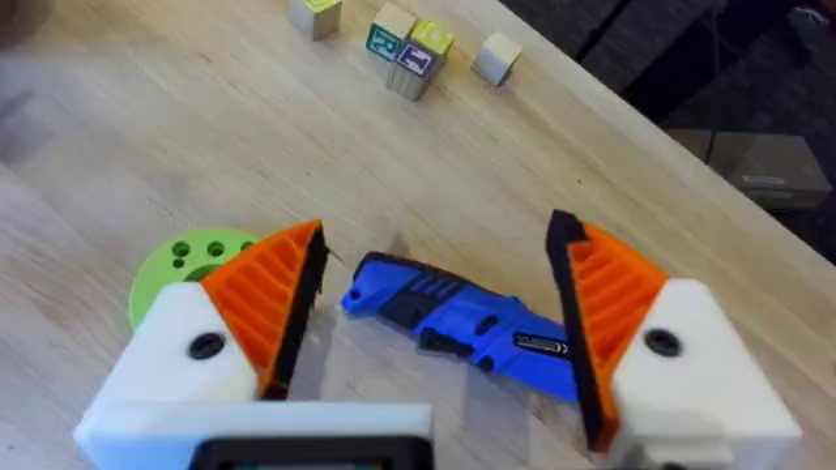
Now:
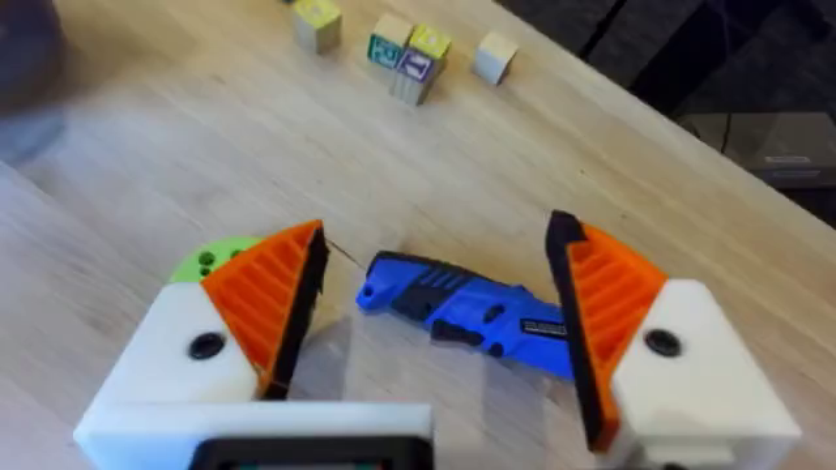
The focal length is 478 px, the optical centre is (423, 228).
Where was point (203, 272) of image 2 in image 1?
[176, 263]
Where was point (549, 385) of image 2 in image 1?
[536, 402]
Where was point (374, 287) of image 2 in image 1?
[361, 290]
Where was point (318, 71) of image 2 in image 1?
[313, 57]
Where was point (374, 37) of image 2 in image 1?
[374, 27]
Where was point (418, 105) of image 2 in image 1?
[416, 101]
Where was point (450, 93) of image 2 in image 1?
[448, 91]
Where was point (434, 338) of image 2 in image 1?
[421, 348]
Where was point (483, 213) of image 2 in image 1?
[478, 218]
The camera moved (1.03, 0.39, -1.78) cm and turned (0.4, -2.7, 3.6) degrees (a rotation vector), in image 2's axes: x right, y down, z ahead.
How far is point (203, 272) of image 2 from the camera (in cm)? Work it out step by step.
In image 1: (176, 263)
Lens distortion: small
With the camera's turn undone = (176, 263) rotated by (-0.4, 2.7, -3.6) degrees = (206, 280)
Disparity in y = 280 − 272 = 8 px, too small to triangulate
Estimated depth ≈ 30.6 cm
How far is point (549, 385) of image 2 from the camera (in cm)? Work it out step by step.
In image 1: (536, 402)
Lens distortion: small
With the camera's turn undone = (536, 402) rotated by (-0.4, 2.7, -3.6) degrees = (571, 400)
Disparity in x = 571 − 549 = 22 px
Pixels from centre = 571 − 423 = 148 px
Depth = (focal length × move right − pixels from centre × move ahead) / disparity = (478 × 1.03 − 148 × (-1.78)) / 22 = (492.34 − (-263.44)) / 22 = 755.78 / 22 = 34.4 cm
